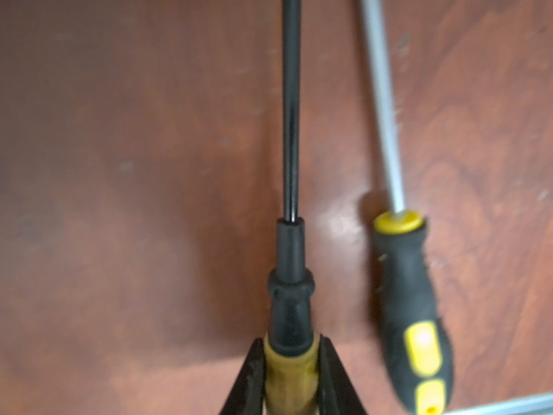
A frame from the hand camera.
For this image, determine the depth of the surface at 30,97.
A) 121 millimeters
B) 71 millimeters
=> B) 71 millimeters
distance camera the surface at 319,72
A) 112 millimeters
B) 70 millimeters
=> B) 70 millimeters
what depth is the surface at 242,242 at
A) 157 millimeters
B) 87 millimeters
=> B) 87 millimeters
What depth does the camera see the surface at 123,213 at?
A) 123 millimeters
B) 83 millimeters
=> B) 83 millimeters
How far away does the surface at 448,313 sit from the point where this was shot?
A) 205 millimeters
B) 101 millimeters
=> B) 101 millimeters
Please verify whether the lens is less than 180 millimeters from the surface at 544,265.
A) Yes
B) No
=> A) Yes
The surface at 354,167 — depth?
A) 140 millimeters
B) 79 millimeters
=> B) 79 millimeters
